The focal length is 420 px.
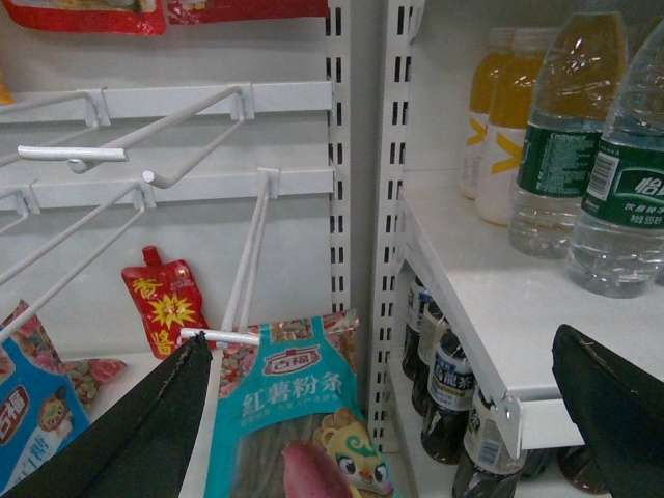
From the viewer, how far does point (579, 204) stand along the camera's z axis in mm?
347

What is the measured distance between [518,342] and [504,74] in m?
0.246

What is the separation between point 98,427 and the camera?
2.73 inches

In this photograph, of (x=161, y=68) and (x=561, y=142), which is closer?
(x=561, y=142)

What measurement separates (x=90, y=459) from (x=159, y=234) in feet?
1.665

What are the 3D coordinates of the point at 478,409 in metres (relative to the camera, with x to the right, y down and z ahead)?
(0.126, 0.143, 0.398)

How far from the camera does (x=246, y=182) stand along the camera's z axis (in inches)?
19.14

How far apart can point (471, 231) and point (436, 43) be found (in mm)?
215

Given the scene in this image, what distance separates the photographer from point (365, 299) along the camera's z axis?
0.664 meters

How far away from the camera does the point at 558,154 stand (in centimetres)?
33.3

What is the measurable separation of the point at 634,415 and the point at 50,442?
17.50 inches

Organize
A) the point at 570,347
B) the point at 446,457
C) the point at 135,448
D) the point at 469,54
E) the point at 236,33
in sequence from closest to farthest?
1. the point at 135,448
2. the point at 570,347
3. the point at 236,33
4. the point at 469,54
5. the point at 446,457

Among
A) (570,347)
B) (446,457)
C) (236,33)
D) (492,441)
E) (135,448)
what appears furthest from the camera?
(446,457)

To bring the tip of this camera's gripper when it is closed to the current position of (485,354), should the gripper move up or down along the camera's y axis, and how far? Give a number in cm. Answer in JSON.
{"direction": "down", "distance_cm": 4.2}

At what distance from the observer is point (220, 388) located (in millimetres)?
540

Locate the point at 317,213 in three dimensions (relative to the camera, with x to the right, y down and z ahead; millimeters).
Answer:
(-37, -61, 554)

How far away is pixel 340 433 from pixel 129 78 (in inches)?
17.07

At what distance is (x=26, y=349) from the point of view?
349mm

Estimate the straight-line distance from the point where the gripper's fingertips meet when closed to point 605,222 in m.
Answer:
0.279

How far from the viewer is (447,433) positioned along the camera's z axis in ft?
1.622

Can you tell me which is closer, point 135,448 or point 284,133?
point 135,448

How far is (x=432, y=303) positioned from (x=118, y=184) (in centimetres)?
39.0

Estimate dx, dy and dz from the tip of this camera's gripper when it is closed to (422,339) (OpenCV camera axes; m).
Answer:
(0.090, 0.082, 0.440)

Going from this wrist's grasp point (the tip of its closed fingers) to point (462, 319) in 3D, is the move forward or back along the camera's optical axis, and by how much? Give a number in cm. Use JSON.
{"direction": "forward", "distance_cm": 22.6}

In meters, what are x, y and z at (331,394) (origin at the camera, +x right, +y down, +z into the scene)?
(-0.017, 0.158, 0.485)

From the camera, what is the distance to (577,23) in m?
0.309

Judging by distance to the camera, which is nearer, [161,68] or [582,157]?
[582,157]
